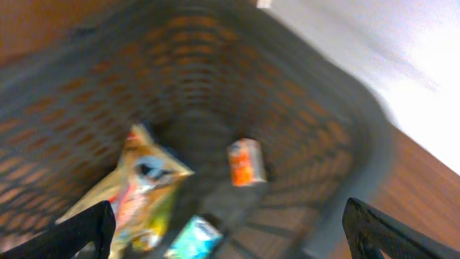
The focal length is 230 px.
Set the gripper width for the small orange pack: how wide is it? About 66 mm.
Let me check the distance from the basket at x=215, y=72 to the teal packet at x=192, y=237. About 274 mm.
